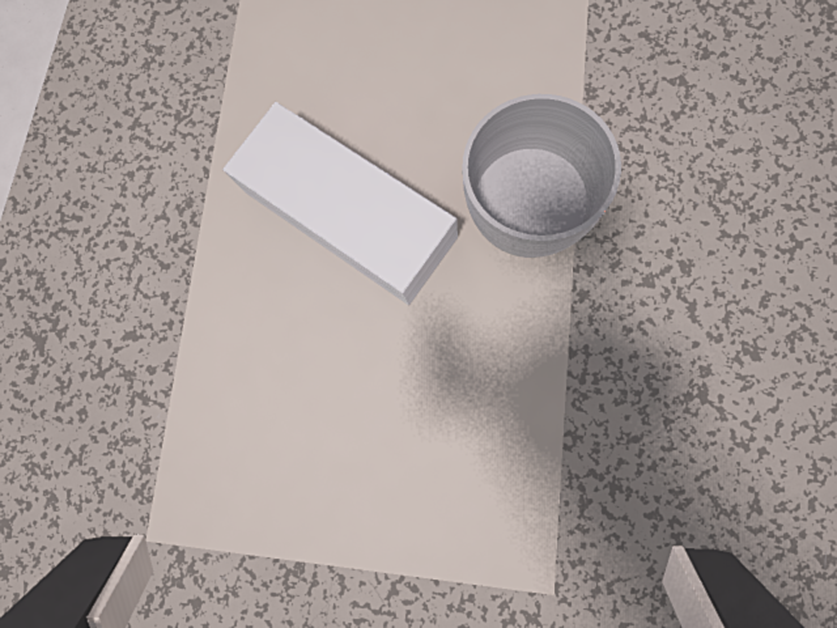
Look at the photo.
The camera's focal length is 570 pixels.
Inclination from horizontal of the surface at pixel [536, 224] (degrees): 0
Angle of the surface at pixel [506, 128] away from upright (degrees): 4
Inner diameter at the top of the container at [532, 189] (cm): 7
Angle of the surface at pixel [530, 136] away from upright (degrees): 10
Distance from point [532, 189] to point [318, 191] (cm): 13
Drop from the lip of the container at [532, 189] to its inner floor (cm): 5
